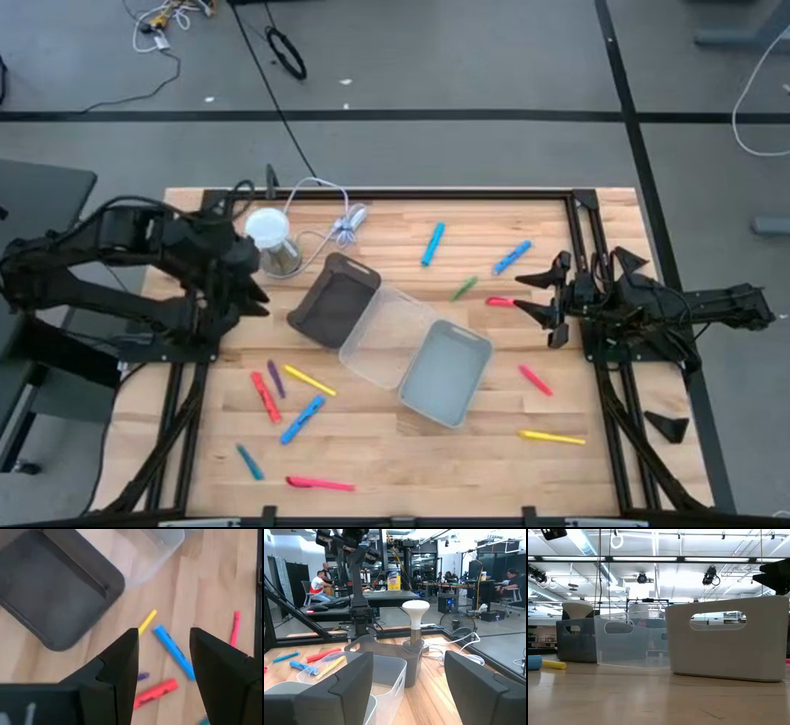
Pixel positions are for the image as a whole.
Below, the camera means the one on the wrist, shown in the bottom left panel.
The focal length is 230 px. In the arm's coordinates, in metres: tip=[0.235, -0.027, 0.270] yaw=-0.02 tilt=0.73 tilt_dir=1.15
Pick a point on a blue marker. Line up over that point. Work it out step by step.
Blue marker: pixel (172, 650)
Spot straight below the gripper: (93, 663)
Offset right in the picture: about 0.132 m
Offset up in the picture: about 0.023 m
Picture right, in the arm's axes = (cos(yaw), sin(yaw)) = (cos(-0.02), sin(-0.02)) = (1.000, -0.020)
Picture up, in the arm's axes = (-sin(yaw), cos(yaw)) = (0.020, 1.000)
Move = offset right * picture right + offset up * picture up = 0.132 * (1.000, -0.020) + 0.023 * (0.020, 1.000) = (0.132, 0.020) m
Target = tip + move = (0.235, -0.027) + (0.132, 0.020) = (0.367, -0.007) m
Length of the move = sqrt(0.132^2 + 0.020^2) = 0.134 m
Lined up before moving (within 0.02 m)? 0.134 >= 0.02, so no
